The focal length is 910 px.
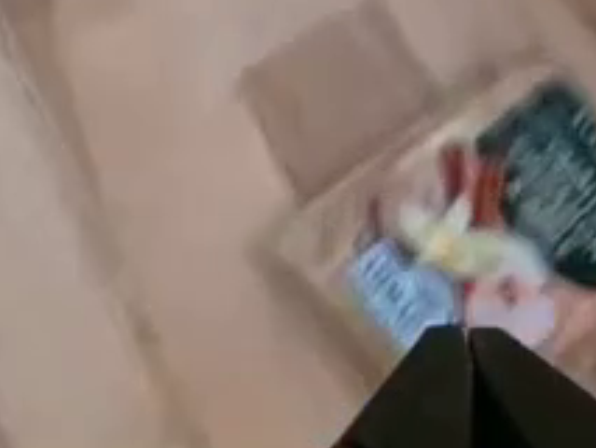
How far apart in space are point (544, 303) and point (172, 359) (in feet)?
0.280

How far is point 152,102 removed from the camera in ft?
0.713

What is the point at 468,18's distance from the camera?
202mm

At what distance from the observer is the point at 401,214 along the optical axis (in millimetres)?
199

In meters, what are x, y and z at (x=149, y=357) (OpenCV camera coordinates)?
(-0.033, 0.031, 0.213)

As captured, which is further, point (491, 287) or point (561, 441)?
point (491, 287)

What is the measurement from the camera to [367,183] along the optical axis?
0.202m

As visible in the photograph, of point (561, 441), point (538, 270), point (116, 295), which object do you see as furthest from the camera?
point (116, 295)

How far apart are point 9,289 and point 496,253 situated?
0.115 m

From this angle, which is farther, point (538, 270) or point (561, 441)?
point (538, 270)

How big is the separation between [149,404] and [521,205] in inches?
3.77

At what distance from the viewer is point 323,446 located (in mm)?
203

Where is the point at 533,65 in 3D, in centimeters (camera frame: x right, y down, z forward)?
(5.3, -3.5, 19.7)

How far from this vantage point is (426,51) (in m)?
0.203

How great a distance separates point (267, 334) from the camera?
207 millimetres

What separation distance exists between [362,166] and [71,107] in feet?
0.236

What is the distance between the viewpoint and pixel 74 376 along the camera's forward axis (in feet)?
0.713

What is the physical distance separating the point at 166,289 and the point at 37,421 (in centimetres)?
4.3

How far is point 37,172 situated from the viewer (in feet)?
0.731

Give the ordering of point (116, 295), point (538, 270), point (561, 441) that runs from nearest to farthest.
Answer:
point (561, 441)
point (538, 270)
point (116, 295)

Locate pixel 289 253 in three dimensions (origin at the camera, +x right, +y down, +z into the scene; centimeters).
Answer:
(-0.1, 0.7, 20.7)

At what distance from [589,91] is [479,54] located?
0.026 m
